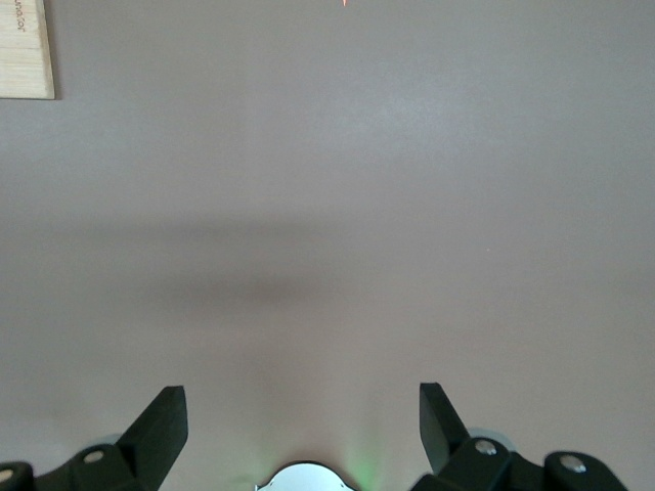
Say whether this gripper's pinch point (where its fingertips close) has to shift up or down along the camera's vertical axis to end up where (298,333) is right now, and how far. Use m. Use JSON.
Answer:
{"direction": "down", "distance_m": 0.082}

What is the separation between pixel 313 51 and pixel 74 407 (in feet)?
2.326

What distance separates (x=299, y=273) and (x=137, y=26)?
41.9 centimetres

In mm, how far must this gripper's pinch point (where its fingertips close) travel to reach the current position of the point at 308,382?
528

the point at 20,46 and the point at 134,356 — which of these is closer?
the point at 20,46

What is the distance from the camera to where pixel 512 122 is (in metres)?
0.565

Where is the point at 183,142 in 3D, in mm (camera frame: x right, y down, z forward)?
(-215, -153, 579)

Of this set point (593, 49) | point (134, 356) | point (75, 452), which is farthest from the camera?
point (75, 452)

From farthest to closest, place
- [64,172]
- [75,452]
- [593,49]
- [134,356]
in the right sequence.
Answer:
[75,452] > [134,356] > [64,172] > [593,49]

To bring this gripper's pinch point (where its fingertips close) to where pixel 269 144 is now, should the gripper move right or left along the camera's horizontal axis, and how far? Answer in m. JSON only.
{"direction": "left", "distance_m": 0.077}

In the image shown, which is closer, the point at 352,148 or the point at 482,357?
the point at 352,148

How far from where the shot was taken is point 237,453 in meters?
0.699

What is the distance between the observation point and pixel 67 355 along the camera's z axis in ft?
2.168

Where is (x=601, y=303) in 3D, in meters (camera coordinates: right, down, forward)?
(0.431, 0.089, 0.623)

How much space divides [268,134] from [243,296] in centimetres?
25.3

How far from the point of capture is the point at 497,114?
0.562 m

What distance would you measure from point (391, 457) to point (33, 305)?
2.156ft

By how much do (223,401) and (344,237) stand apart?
35.2cm

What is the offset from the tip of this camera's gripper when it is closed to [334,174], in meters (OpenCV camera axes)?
(0.017, -0.167, 0.422)

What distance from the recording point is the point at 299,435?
0.688 meters

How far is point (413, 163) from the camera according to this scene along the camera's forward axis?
1.903 feet

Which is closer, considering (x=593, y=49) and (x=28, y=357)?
(x=593, y=49)

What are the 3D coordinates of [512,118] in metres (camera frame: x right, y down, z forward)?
(0.261, -0.185, 0.563)

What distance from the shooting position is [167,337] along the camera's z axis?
2.133 ft

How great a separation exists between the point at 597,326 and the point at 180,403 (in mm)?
690

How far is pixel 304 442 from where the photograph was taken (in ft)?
2.268

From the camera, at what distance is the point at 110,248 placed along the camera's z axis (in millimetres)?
617
